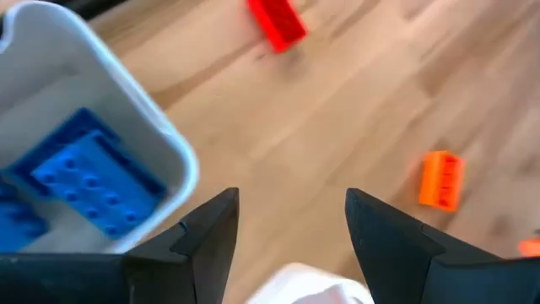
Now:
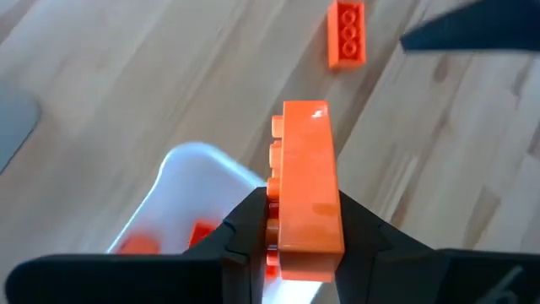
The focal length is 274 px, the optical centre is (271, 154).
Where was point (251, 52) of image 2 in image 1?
[362, 172]
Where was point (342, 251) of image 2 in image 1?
on the gripper
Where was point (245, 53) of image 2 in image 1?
[358, 172]
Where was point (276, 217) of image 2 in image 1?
moved
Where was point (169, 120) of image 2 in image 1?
[282, 216]
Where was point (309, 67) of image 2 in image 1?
[403, 197]
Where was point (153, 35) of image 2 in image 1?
[291, 135]
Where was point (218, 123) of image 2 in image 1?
[321, 229]
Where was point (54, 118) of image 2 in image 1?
hidden
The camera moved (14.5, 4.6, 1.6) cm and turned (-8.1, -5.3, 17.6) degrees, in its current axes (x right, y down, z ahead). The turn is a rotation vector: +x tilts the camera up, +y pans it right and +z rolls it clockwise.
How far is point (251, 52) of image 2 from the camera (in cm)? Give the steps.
Match in image 1: (362, 172)
Lens distortion: small
Without the rotation = (362, 172) rotated by (8.1, 5.3, -17.6) degrees = (387, 100)
Disparity in x = 387 − 251 = 136 px
Pixels from centre = 387 − 271 = 116 px
Depth = (focal length × move right − pixels from centre × move ahead) / disparity = (274 × 14.5 − 116 × 1.6) / 136 = (3973 − 185.6) / 136 = 3787.4 / 136 = 27.8 cm
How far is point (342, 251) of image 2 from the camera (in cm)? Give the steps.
Match in image 1: it moves with the camera, so can't triangulate
Depth by eye ≈ 7.4 cm
